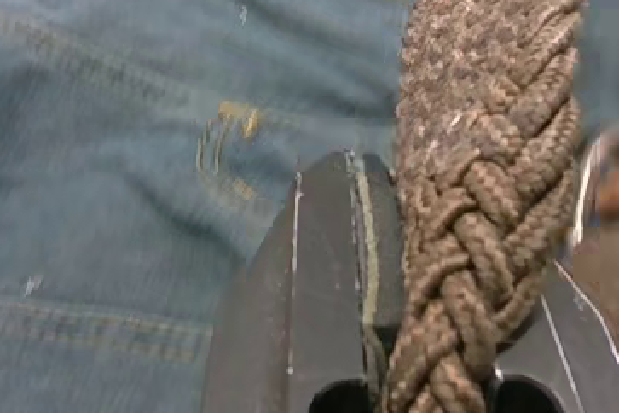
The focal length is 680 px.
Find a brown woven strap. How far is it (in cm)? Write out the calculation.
Position in the image: (488, 111)
Edges: (400, 193), (572, 206)
Apparent size = √((572 - 400)² + (206 - 193)²) = 172 px
Actual size ≈ 1.7 cm
Distance = focal length × actual size / apparent size = 680 × 1.7 / 172 = 6.7 cm
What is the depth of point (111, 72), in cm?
26.9
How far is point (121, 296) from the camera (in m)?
0.211
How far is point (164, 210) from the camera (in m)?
0.226
